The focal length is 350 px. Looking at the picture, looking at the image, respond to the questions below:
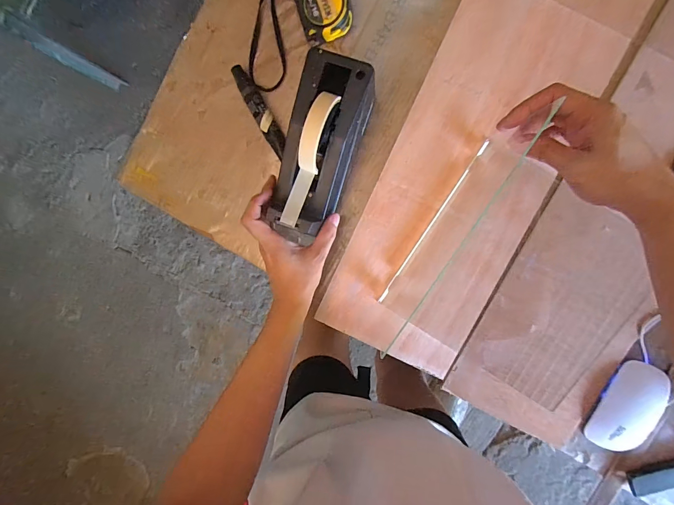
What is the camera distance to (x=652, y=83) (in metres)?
0.42

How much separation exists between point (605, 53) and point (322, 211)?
1.269ft

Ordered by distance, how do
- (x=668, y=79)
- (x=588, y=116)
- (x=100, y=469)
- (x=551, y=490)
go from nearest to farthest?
(x=588, y=116), (x=668, y=79), (x=551, y=490), (x=100, y=469)

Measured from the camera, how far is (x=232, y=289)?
1313mm

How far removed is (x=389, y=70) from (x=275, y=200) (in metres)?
0.23

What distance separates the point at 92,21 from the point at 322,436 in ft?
4.76

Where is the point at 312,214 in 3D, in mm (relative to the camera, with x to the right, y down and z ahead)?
(-29, -46, 419)

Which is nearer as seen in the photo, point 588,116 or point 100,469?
point 588,116

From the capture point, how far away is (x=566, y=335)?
1.546 feet

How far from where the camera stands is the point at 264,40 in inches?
18.59

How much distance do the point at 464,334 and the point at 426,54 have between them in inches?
14.58

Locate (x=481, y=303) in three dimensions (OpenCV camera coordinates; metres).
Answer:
(0.193, 0.068, 0.473)

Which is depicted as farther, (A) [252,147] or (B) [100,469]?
(B) [100,469]

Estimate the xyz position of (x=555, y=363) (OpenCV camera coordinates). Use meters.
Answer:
(0.296, 0.151, 0.478)

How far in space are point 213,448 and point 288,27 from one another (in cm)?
51.2

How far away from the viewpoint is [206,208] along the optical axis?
1.654 ft

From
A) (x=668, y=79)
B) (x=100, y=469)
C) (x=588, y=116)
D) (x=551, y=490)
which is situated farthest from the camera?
(x=100, y=469)

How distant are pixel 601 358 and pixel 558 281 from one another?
0.12 meters

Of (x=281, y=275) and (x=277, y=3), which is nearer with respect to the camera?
(x=281, y=275)

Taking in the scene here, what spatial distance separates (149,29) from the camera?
1300mm

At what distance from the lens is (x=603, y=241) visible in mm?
440

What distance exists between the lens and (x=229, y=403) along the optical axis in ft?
1.23

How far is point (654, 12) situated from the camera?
411mm
